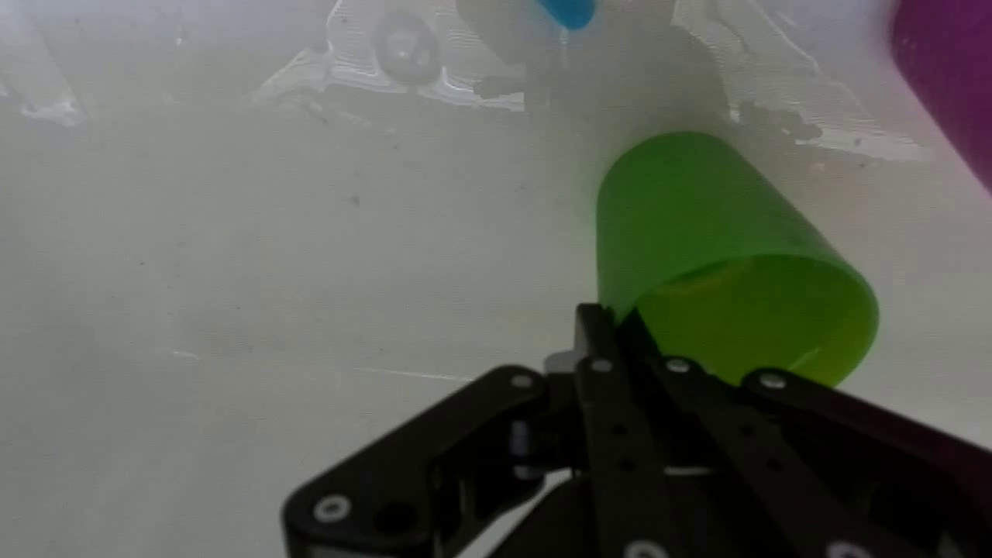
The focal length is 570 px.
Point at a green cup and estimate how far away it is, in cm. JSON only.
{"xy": [689, 209], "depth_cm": 16.3}
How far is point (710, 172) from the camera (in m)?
0.18
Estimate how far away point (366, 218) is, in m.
0.23
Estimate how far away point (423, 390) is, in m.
0.29
